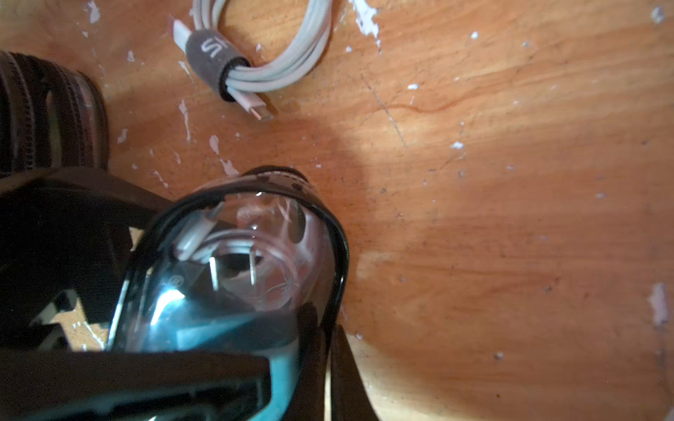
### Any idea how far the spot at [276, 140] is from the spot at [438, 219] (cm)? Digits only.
8

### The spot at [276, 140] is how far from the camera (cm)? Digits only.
11

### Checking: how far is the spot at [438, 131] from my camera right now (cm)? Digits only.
9

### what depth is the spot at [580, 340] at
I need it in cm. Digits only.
8

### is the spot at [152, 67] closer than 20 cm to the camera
Yes

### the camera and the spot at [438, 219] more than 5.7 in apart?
No

